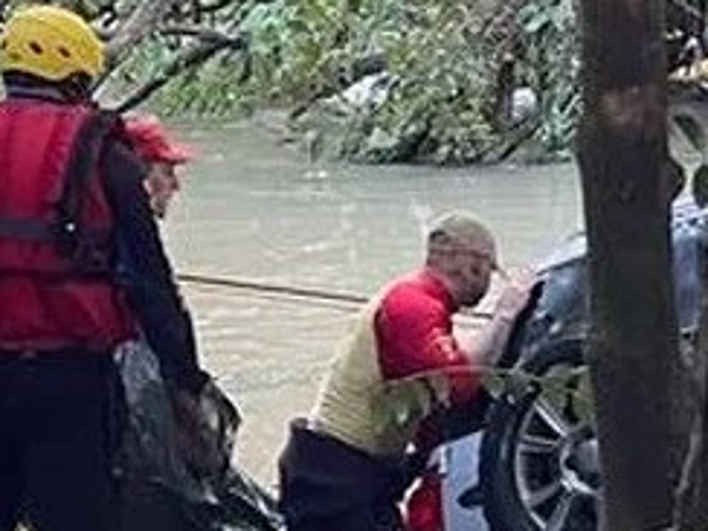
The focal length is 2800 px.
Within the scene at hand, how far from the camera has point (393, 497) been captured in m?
7.64

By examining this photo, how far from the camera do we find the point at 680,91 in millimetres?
4070

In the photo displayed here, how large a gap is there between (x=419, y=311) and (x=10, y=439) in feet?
3.75

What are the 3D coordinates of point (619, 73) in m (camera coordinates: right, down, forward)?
(0.34, -0.24, 3.54)

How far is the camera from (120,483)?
726 centimetres

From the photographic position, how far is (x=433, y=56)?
10438 mm

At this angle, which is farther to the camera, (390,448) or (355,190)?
(355,190)

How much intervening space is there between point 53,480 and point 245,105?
407 inches

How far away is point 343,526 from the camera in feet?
25.3

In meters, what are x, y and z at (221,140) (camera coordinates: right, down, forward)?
(-1.00, -0.95, 21.33)

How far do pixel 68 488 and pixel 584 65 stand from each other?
11.7ft

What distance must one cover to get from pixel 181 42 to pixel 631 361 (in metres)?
7.98

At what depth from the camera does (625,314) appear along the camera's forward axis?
3.65 metres

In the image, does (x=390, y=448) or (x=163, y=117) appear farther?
(x=163, y=117)

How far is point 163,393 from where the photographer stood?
23.5 ft

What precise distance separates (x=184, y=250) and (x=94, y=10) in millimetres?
4916

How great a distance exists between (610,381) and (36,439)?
10.9ft

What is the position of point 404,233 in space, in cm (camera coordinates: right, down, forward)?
(31, -19, 1705)

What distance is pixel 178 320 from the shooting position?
22.2 feet

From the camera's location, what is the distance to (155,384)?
716 cm
